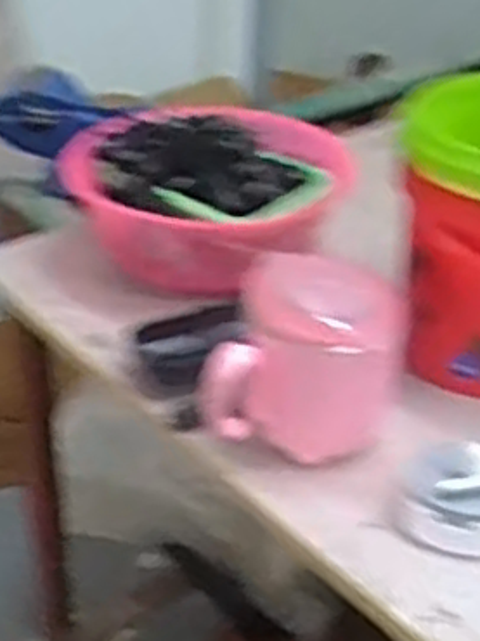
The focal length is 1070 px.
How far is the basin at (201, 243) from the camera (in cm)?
77.2
